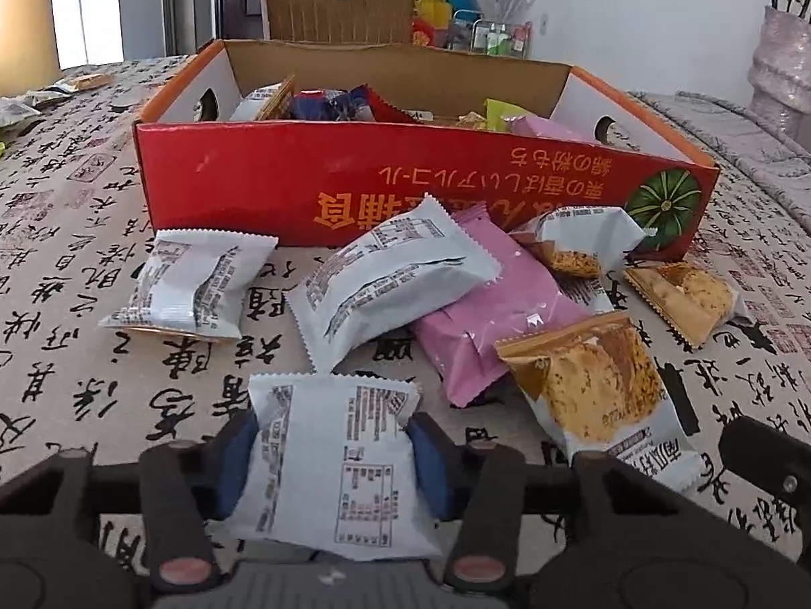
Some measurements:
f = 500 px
[request] Which side of the white packet at 416,262 is the midpoint between the biscuit packet at 592,386 and the white packet at 416,262, left or right?
[reply] Right
[request] After turning the image 90 degrees clockwise, is the white packet at 416,262 below or above the biscuit packet at 592,386?
[reply] Above
